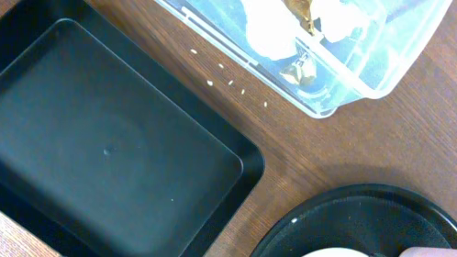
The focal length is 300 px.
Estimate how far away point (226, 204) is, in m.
0.320
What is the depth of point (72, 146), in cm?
29.6
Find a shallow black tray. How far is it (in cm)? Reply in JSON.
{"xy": [72, 133], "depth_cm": 29.7}
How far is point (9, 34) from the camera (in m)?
0.271
